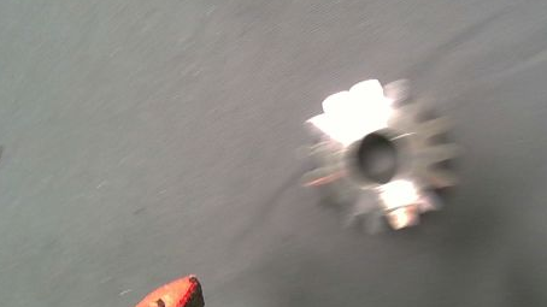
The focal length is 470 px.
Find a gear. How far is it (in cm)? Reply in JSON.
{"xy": [381, 153], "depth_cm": 15.1}
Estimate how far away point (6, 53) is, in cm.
15.2
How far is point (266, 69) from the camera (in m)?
0.15
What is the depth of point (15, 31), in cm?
15.1
